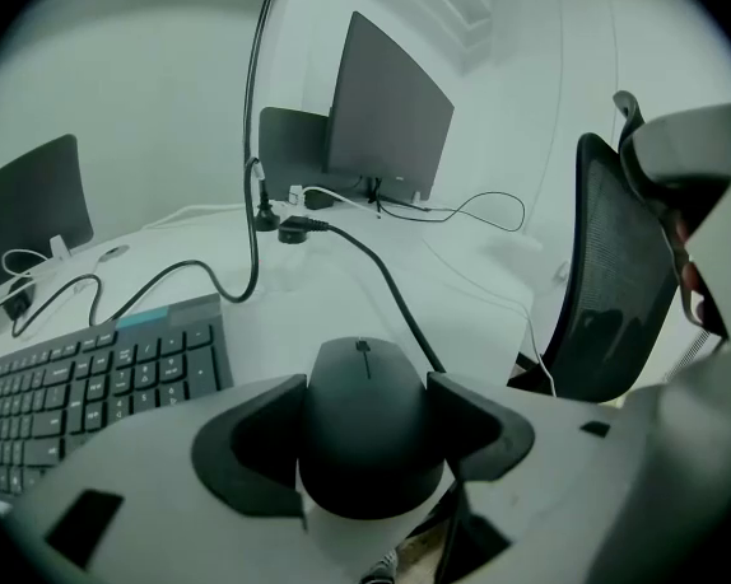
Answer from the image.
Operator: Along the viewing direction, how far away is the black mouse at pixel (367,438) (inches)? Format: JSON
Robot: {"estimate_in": 3}
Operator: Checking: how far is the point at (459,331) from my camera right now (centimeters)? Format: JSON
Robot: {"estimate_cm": 18}
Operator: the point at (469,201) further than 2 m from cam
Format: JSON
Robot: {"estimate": false}
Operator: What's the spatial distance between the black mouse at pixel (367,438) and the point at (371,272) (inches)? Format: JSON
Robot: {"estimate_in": 7}
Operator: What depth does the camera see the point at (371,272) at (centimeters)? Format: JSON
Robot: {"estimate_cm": 24}
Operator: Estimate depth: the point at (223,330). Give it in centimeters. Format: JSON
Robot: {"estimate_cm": 11}
